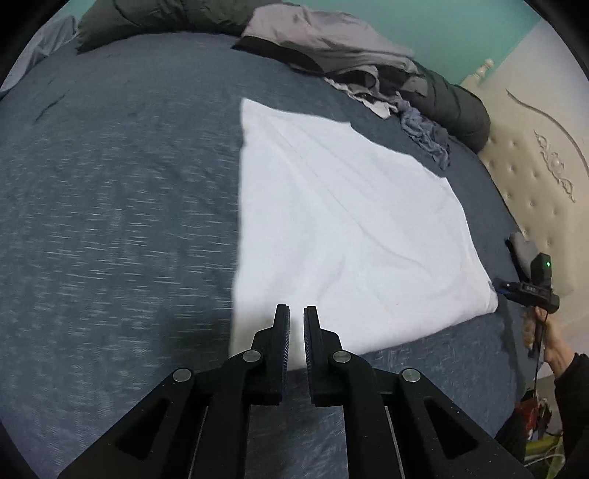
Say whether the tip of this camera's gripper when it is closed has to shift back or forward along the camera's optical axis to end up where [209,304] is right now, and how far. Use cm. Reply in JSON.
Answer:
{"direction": "forward", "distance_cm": 2.7}

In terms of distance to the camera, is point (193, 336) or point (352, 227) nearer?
point (193, 336)

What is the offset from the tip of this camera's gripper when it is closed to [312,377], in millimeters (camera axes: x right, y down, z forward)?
(6, 9, -62)

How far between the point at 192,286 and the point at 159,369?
0.227ft

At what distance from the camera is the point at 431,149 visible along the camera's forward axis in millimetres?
503

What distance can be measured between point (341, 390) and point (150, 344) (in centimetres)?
13.6

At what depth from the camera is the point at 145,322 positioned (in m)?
0.131

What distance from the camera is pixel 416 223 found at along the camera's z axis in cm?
30.8

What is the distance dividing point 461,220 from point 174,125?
1.802 feet

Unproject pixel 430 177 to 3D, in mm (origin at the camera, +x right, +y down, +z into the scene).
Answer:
(291, -155, 406)

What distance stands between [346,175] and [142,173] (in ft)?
0.785

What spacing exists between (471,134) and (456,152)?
0.212 meters

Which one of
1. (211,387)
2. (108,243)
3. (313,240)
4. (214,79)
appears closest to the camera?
(211,387)

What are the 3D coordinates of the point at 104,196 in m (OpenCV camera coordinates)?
(-0.173, -0.049, 0.146)

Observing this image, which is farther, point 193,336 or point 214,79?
point 214,79

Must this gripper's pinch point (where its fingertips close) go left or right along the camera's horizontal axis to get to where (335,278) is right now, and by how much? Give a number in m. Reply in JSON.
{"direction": "right", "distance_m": 0.038}

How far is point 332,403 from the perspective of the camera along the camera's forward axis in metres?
0.062

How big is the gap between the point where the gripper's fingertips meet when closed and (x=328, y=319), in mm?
67

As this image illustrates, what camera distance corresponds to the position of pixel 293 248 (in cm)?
19.9

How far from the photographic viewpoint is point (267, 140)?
0.789 ft

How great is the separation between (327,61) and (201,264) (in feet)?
1.758

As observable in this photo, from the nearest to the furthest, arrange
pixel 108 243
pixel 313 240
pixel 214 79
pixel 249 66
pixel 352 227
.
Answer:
pixel 108 243, pixel 313 240, pixel 352 227, pixel 214 79, pixel 249 66

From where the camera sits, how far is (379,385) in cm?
6.1

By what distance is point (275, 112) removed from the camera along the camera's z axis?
10.85 inches

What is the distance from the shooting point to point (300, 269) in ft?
0.635

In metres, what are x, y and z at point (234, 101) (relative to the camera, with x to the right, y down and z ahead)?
(-0.089, -0.217, 0.270)

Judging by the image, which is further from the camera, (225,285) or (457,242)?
(457,242)
